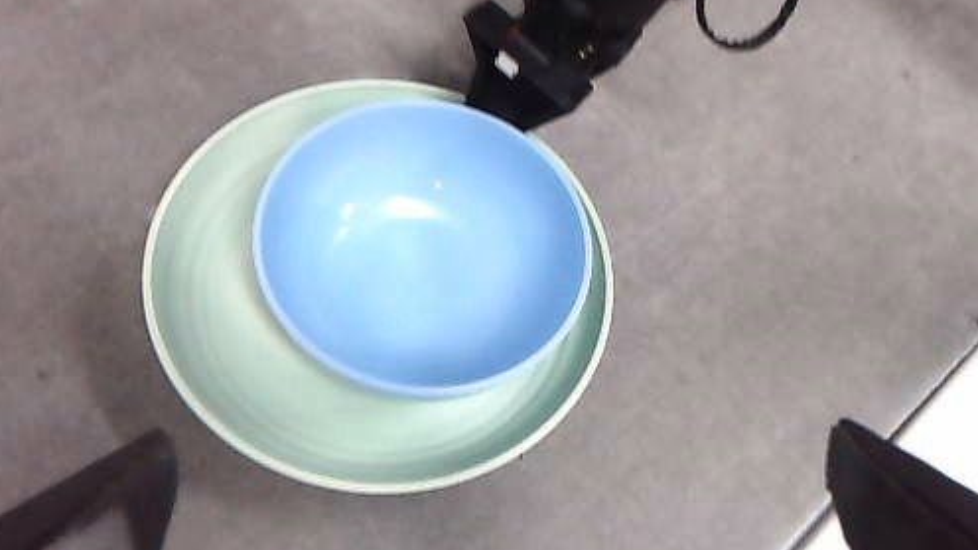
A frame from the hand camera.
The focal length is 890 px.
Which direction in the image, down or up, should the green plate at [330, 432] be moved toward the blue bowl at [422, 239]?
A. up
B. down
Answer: A. up
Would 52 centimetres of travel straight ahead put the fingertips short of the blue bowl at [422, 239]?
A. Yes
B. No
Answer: B. No
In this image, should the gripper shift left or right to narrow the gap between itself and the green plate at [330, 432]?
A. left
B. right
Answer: A. left
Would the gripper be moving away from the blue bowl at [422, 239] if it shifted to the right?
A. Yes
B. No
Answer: A. Yes
